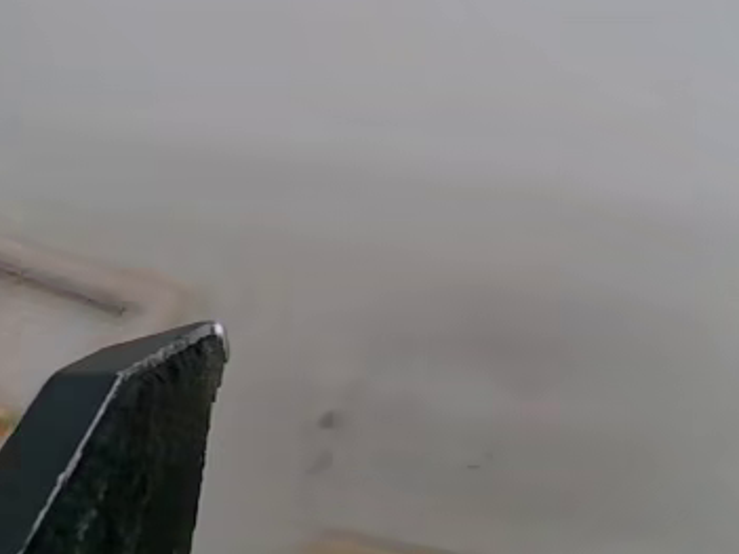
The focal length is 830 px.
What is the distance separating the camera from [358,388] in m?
0.162

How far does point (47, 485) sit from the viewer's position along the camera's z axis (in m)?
0.063

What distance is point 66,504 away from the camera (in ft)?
0.207

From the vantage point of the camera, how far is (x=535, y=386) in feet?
0.518

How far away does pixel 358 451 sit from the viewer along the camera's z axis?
0.154m

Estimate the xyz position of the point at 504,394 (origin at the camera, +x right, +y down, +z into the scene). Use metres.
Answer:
(0.026, 0.023, 0.158)

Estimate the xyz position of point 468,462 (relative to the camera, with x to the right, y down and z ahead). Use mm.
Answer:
(18, 34, 151)

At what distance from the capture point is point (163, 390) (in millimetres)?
84

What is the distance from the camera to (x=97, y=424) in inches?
2.71

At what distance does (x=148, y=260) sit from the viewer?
0.185m

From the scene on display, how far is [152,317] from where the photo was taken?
0.576 feet

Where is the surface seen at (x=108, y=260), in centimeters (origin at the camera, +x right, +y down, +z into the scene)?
(-5.7, -0.3, 18.7)
